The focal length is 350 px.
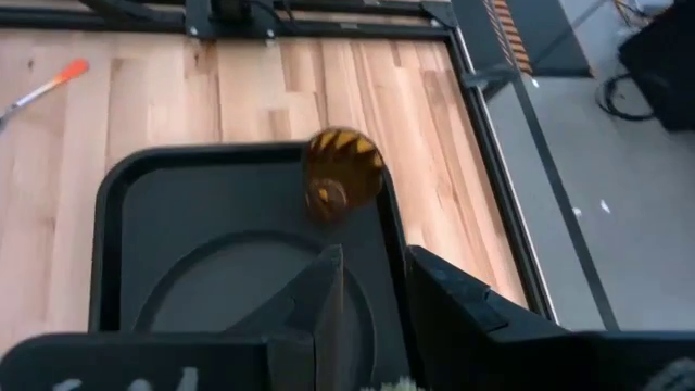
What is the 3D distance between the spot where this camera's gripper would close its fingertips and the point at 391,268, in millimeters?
360

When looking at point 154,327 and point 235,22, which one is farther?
point 235,22

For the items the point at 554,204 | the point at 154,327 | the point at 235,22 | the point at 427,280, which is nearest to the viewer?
the point at 427,280

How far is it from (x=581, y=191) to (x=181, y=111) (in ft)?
6.16

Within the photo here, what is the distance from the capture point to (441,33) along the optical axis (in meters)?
0.62

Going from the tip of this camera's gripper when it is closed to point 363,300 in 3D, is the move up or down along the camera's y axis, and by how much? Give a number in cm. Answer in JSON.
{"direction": "down", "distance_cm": 9.9}

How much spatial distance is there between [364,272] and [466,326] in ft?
1.27

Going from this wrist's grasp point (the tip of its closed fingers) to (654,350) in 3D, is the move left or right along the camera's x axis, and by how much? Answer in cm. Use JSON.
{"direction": "right", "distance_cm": 2.1}

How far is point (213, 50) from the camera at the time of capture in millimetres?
517

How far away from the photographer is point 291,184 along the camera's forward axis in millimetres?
470

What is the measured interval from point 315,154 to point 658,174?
230.3 cm

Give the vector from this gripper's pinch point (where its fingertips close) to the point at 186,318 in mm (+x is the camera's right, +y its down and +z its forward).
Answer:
(-181, 110, 267)

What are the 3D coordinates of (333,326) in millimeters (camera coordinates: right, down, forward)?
(-2, 27, 74)

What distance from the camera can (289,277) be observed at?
41.8 cm

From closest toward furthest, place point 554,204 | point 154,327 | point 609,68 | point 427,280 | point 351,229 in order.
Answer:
point 427,280
point 154,327
point 351,229
point 554,204
point 609,68

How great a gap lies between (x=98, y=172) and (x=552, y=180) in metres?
1.84

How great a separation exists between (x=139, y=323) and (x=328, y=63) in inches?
17.10

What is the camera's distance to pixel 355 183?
1.432 ft

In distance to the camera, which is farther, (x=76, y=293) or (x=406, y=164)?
(x=406, y=164)

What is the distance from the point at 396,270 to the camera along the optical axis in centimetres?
45.3

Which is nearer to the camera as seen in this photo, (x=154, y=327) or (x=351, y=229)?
(x=154, y=327)

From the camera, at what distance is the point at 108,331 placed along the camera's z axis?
35.9 centimetres

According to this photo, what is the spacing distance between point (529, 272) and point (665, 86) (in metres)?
2.21

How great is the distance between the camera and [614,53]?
2229 millimetres

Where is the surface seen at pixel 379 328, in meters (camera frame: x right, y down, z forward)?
(0.041, 0.158, 0.428)

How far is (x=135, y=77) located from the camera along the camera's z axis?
0.47m

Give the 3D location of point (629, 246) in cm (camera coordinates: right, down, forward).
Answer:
(136.8, 22.7, 168.3)
